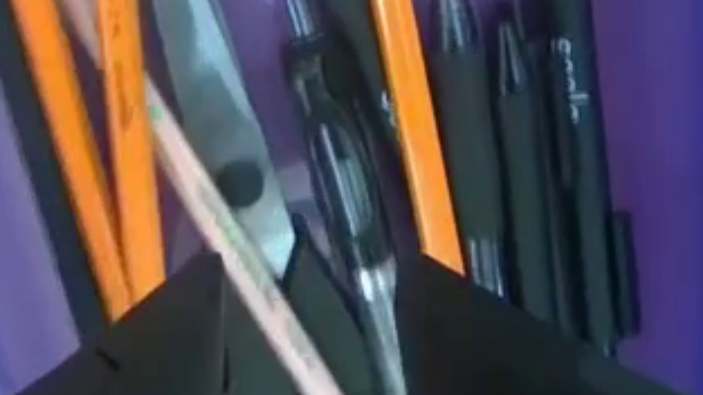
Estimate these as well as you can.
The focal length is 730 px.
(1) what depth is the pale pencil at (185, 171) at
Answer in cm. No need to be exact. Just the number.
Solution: 14
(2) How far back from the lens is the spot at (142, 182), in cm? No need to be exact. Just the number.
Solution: 14
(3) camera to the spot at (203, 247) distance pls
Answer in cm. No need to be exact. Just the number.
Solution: 15
